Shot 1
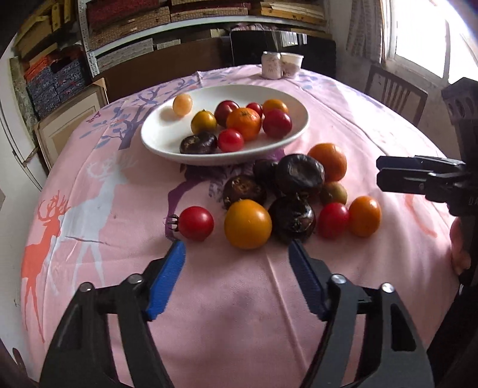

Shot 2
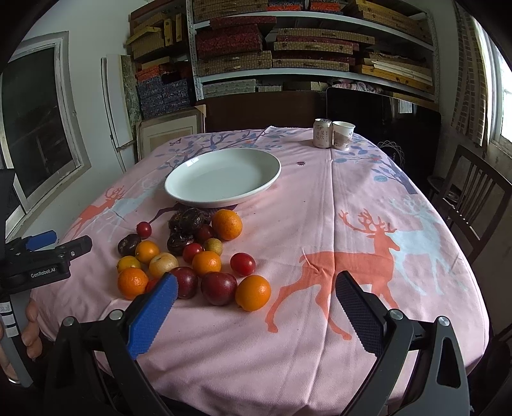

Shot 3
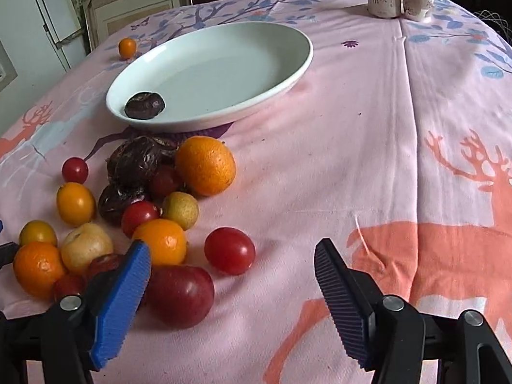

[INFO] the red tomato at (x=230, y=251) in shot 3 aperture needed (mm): 32
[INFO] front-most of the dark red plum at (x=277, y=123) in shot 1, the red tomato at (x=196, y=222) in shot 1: red tomato
